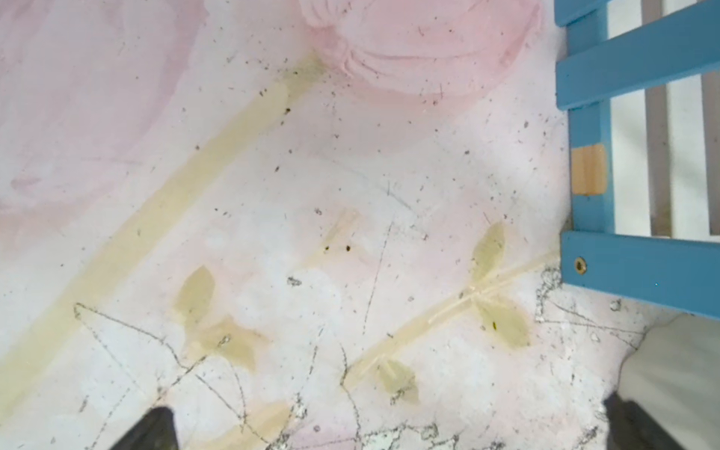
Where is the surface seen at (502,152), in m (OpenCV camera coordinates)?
(0.061, -0.029, 0.208)

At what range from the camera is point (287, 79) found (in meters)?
0.19

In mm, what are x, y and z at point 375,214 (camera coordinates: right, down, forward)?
(7, -5, 196)

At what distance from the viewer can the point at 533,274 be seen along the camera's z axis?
0.21 metres

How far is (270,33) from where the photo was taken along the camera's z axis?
7.28 inches

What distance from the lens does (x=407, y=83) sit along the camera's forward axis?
0.20m

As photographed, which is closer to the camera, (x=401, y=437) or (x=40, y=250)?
(x=40, y=250)

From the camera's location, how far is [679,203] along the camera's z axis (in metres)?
0.21

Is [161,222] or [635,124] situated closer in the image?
[161,222]

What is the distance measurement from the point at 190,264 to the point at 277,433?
0.06 m

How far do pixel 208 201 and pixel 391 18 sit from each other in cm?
9.7

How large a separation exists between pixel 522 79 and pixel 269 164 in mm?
113

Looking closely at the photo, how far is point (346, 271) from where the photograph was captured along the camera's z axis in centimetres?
19.5

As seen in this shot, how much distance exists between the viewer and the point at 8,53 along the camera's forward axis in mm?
167

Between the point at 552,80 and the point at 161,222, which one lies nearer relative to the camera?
the point at 161,222

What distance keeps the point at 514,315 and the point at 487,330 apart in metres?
0.01

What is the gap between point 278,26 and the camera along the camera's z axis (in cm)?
18.5

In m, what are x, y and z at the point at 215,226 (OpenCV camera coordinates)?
(-0.050, -0.001, 0.184)

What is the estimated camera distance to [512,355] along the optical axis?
0.21 metres
